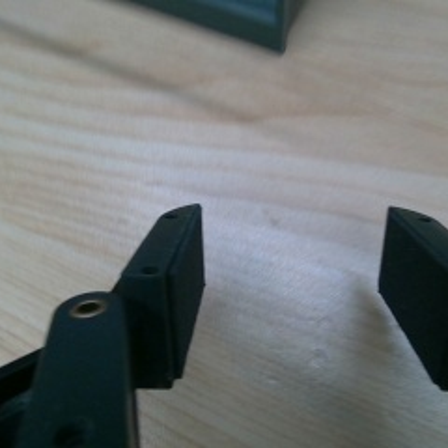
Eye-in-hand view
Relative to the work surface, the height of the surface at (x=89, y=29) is 0.000 m.
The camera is 0.109 m above the work surface.
